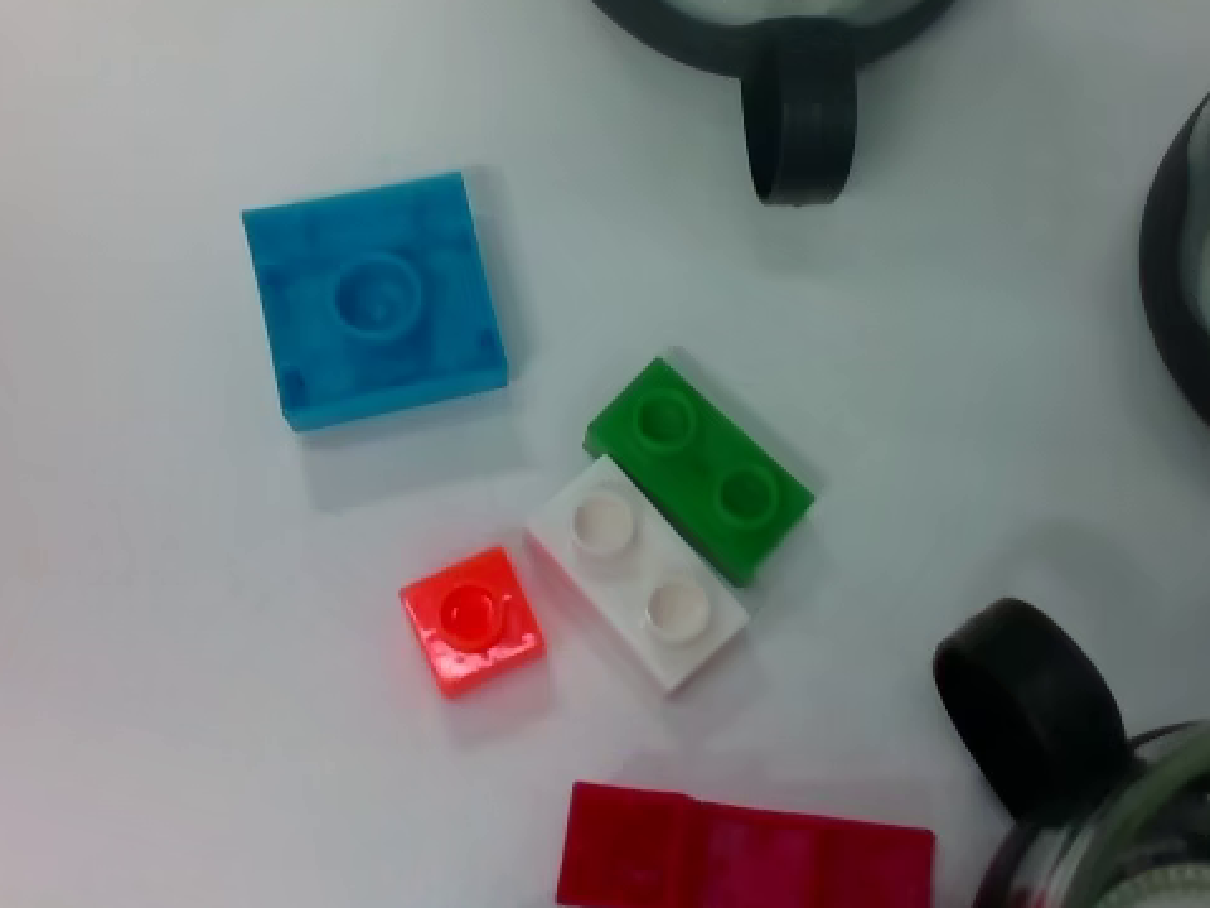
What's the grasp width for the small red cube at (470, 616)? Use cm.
1.5 centimeters
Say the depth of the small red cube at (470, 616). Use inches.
8.1 inches
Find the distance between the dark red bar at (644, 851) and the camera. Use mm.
199 millimeters
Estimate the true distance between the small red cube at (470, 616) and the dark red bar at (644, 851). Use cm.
3.8 centimeters
